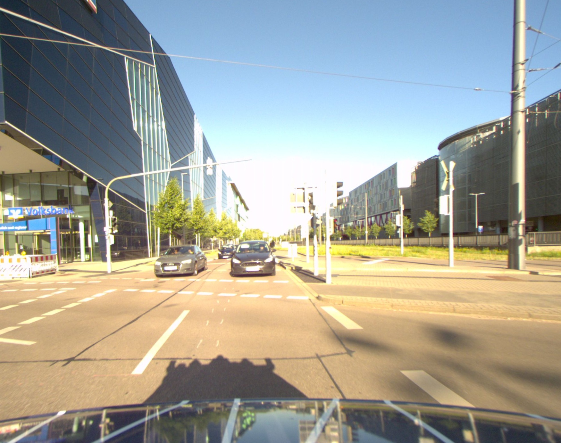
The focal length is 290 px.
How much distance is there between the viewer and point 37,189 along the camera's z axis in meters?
23.9

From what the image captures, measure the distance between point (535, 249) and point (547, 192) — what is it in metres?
46.2

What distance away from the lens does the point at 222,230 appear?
2072 inches

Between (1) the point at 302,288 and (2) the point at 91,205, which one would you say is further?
(2) the point at 91,205

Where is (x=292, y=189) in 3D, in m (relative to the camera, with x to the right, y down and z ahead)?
(0.46, -1.80, 17.32)

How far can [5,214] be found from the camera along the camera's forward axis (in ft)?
77.3

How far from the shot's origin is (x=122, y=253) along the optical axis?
2378 centimetres

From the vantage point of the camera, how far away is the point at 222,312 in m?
6.18

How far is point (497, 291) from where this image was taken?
696 centimetres

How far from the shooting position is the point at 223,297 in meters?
7.98

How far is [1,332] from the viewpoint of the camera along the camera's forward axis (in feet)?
15.5

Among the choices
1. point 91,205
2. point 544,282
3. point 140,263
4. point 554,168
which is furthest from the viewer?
point 554,168

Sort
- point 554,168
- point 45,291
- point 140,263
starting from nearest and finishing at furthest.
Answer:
1. point 45,291
2. point 140,263
3. point 554,168

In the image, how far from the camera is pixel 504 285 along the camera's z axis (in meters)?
7.66

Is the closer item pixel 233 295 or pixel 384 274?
pixel 233 295

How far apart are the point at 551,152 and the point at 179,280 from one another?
64.1 m

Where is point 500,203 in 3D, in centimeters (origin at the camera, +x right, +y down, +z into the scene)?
(4109, -284, 6402)

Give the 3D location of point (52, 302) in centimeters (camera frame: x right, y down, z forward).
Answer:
(-646, 226, 714)

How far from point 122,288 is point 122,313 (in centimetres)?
407

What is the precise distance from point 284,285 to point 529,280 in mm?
6196

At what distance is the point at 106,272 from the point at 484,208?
242ft

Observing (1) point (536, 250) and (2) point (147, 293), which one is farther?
(1) point (536, 250)

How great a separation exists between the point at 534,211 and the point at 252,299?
3004 inches
